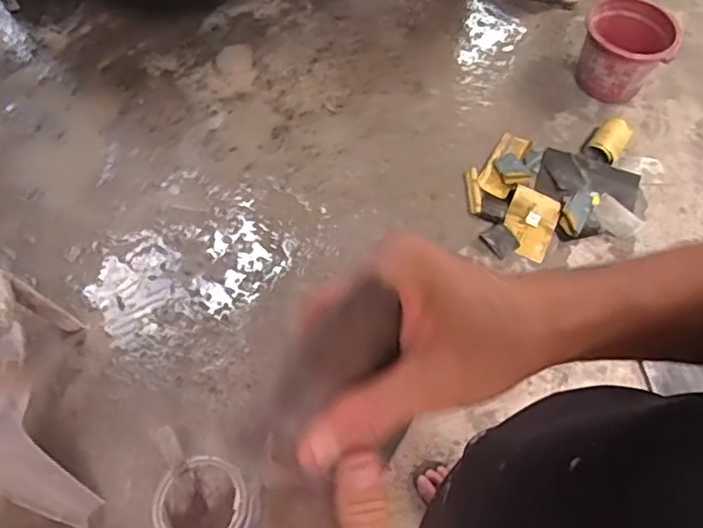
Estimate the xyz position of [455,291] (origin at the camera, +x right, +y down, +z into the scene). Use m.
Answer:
(0.048, 0.012, 0.281)

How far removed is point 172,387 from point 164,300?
216 millimetres

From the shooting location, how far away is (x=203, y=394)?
1.428 metres

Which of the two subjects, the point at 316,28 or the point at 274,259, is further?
the point at 316,28

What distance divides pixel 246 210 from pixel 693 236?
115.9cm

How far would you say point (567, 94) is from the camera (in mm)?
1811

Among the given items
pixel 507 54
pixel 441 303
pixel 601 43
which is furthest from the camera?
pixel 507 54

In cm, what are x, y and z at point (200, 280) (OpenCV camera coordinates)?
(-37.1, 3.8, 154.4)

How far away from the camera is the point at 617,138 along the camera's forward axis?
167.3 cm

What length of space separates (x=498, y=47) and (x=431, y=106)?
0.299 meters

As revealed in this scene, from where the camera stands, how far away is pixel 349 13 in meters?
1.954

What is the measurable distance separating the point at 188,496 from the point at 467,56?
1.427m

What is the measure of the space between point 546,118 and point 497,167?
25.8 centimetres

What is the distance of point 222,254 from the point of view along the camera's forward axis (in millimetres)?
1572

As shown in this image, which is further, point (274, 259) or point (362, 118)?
point (362, 118)

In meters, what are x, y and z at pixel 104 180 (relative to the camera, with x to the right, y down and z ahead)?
(-0.652, -0.223, 1.659)

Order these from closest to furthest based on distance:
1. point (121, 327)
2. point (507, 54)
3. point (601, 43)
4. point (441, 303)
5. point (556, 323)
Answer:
point (441, 303)
point (556, 323)
point (121, 327)
point (601, 43)
point (507, 54)

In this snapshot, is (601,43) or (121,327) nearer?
(121,327)

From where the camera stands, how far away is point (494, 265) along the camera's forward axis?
159.8 cm

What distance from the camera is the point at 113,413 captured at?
139.6cm

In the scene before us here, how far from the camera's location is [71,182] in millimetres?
1633

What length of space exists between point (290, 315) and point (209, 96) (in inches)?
28.66

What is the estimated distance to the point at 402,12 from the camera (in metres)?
1.967
